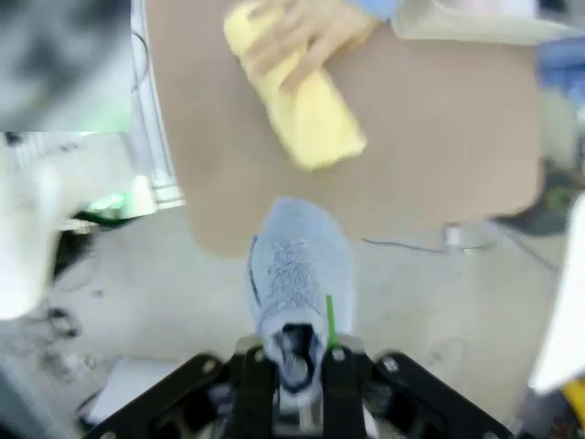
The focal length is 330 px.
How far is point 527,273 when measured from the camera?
1552 millimetres

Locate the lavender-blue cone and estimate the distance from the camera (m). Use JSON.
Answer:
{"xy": [298, 265], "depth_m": 0.141}

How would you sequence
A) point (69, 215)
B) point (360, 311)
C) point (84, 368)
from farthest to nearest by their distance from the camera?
point (84, 368)
point (360, 311)
point (69, 215)

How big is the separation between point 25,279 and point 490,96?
0.68 meters

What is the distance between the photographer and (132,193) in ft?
2.00

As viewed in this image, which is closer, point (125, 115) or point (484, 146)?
point (484, 146)

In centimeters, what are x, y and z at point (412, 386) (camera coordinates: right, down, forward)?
(3.6, 4.8, 8.8)

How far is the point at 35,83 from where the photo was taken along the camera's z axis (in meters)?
0.52

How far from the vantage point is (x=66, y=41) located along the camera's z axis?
49.9 centimetres

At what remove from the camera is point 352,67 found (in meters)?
0.41

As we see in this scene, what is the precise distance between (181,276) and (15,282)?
4.315 ft

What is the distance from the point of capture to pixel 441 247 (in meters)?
1.49

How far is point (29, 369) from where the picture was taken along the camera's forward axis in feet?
5.95

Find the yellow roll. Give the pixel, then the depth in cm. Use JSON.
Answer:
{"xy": [298, 105], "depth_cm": 36.1}

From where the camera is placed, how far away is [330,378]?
93mm

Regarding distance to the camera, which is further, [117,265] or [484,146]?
[117,265]

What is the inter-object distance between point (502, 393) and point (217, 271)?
2240 millimetres

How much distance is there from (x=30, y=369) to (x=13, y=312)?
2.51 m

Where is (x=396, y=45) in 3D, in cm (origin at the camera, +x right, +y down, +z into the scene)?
(14.4, -25.3, 40.1)
